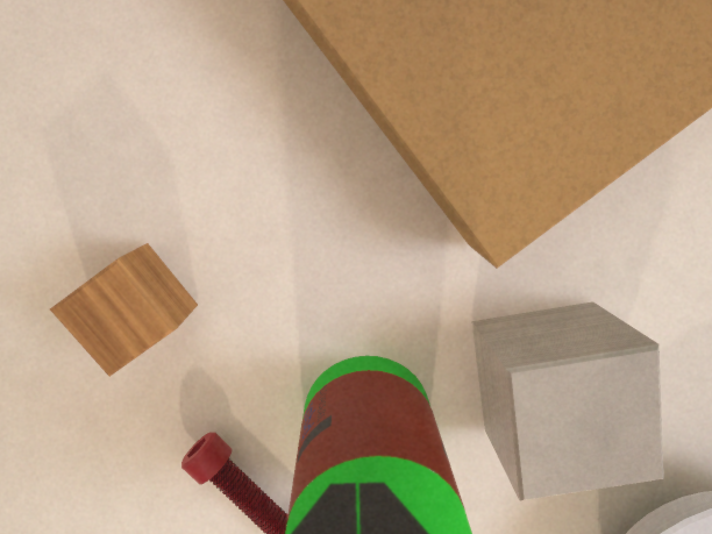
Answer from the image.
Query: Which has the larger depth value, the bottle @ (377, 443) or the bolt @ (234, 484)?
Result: Looks like the bolt.
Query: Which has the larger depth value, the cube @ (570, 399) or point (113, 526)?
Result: Looks like point (113, 526).
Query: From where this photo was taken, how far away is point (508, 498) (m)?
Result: That's 0.242 m.
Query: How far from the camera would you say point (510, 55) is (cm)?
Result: Roughly 16.0 cm from the viewpoint.
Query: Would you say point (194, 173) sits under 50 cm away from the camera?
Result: Yes
